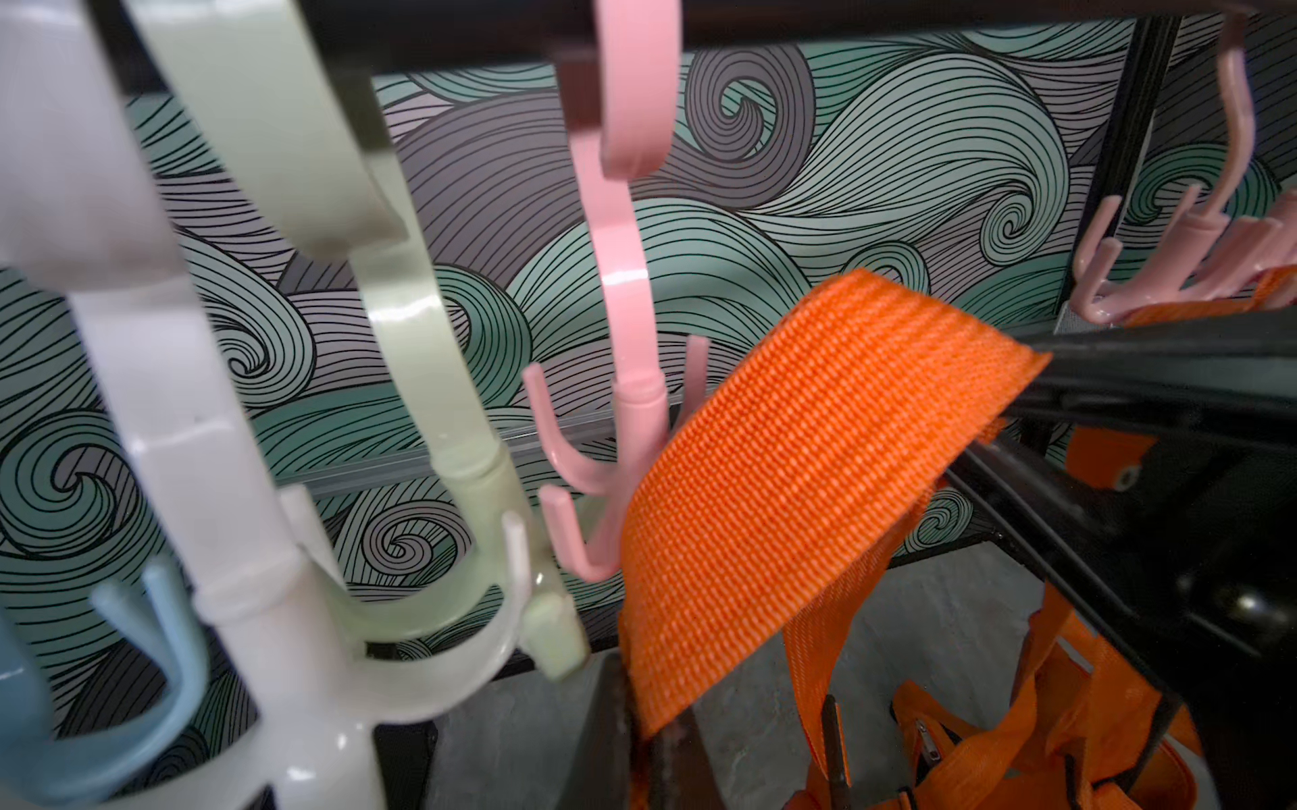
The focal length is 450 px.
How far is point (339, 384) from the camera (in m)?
0.552
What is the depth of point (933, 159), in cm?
59.6
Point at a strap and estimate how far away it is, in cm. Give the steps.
Position in the image: (853, 462)
Opposite edges: (686, 706), (915, 293)
Apparent size = sqrt((915 - 686)^2 + (706 - 293)^2) = 472 px
Physical size ≈ 7.3 cm
Depth = focal length * physical size / apparent size = 450 * 7.3 / 472 = 7.0 cm
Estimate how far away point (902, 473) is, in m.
0.067
